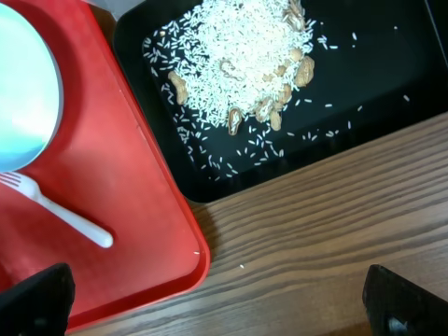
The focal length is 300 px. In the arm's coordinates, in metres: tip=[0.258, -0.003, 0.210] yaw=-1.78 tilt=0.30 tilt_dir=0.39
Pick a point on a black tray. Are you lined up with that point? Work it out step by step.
Black tray: at (425, 61)
Going straight down, the gripper lands at: (256, 163)
Gap right in the image ≈ 0.143 m
Gap up in the image ≈ 0.095 m
Image right, in the arm's axes = (cos(yaw), sin(yaw)) = (cos(-1.78), sin(-1.78)) = (-0.208, -0.978)
Image up, in the arm's axes = (-sin(yaw), cos(yaw)) = (0.978, -0.208)
Move = gap right × image right + gap up × image up = 0.143 × (-0.208, -0.978) + 0.095 × (0.978, -0.208) = (0.063, -0.160) m
Target = tip + move = (0.258, -0.003) + (0.063, -0.160) = (0.321, -0.163) m
Length of the move = √(0.063² + (-0.160)²) = 0.172 m
Lined up (within 0.02 m)? 0.172 ≥ 0.02, so no
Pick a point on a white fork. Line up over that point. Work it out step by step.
White fork: at (14, 180)
Going straight down, the gripper lands at: (256, 163)
Gap right in the image ≈ -0.291 m
Gap up in the image ≈ -0.031 m
Image right, in the arm's axes = (cos(yaw), sin(yaw)) = (cos(-1.78), sin(-1.78)) = (-0.208, -0.978)
Image up, in the arm's axes = (-sin(yaw), cos(yaw)) = (0.978, -0.208)
Move = gap right × image right + gap up × image up = -0.291 × (-0.208, -0.978) + (-0.031) × (0.978, -0.208) = (0.030, 0.291) m
Target = tip + move = (0.258, -0.003) + (0.030, 0.291) = (0.288, 0.288) m
Length of the move = √(0.030² + 0.291²) = 0.293 m
Lined up already (within 0.02 m)? 0.293 ≥ 0.02, so no
